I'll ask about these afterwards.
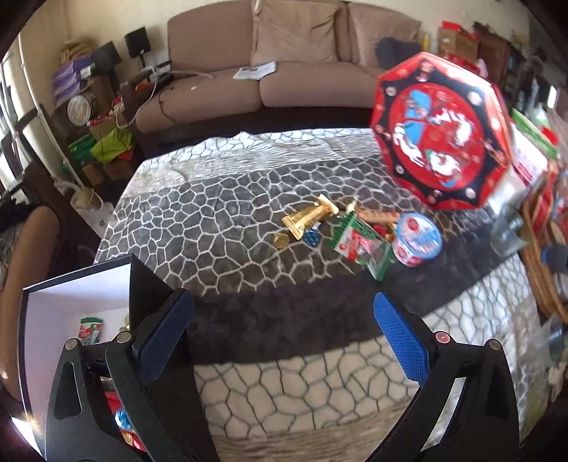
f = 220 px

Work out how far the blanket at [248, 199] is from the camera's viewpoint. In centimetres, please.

37.2 cm

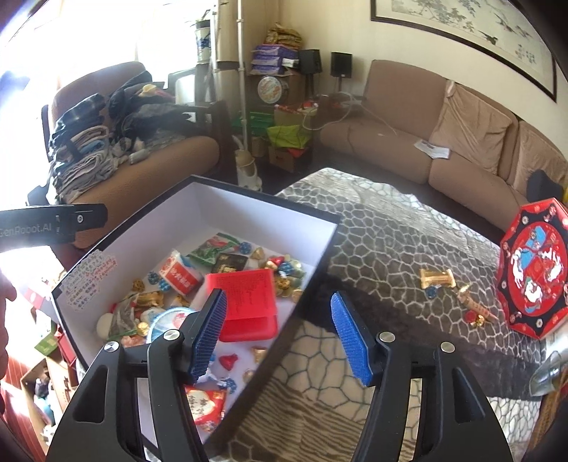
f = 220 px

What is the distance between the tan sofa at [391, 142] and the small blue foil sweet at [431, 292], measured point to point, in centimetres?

88.7 cm

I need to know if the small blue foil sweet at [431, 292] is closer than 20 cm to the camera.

No

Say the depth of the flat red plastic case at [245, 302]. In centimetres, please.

23.8 cm

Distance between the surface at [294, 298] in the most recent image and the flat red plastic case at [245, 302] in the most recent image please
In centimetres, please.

10.1 cm

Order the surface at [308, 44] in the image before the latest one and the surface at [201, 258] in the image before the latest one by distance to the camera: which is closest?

The surface at [201, 258] in the image before the latest one

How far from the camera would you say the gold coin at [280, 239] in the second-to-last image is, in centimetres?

30.6 cm

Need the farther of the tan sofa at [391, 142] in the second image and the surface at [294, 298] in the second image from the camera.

The tan sofa at [391, 142] in the second image

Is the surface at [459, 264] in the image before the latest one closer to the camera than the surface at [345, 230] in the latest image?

Yes

